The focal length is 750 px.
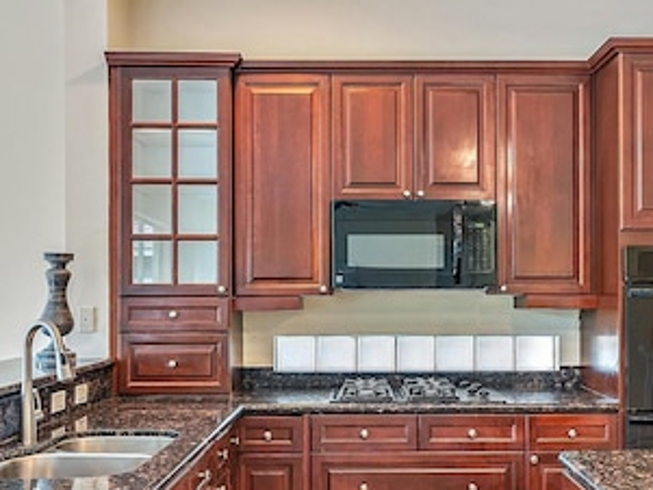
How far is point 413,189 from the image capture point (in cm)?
344

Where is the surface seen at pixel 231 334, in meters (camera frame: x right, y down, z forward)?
(-0.43, 0.42, 3.45)

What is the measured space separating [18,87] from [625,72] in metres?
2.87

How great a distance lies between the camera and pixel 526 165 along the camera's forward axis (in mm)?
3425

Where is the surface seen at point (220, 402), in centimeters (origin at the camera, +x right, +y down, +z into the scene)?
(-46, 69, 325)

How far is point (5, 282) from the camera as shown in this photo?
3.79 metres

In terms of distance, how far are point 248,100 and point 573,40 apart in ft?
5.52

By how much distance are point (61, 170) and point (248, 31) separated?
115 cm

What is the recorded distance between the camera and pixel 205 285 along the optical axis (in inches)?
135

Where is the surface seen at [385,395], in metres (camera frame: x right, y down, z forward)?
(0.27, 0.69, 3.37)

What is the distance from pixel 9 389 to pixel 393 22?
8.28 ft

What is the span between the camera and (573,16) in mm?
3808

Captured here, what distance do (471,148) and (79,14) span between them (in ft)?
6.16

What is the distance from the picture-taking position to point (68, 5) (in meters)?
3.53

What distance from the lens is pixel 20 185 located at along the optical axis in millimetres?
3824

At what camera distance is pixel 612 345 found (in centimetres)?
318

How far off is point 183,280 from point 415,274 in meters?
1.06

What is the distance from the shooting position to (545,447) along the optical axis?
10.1 ft
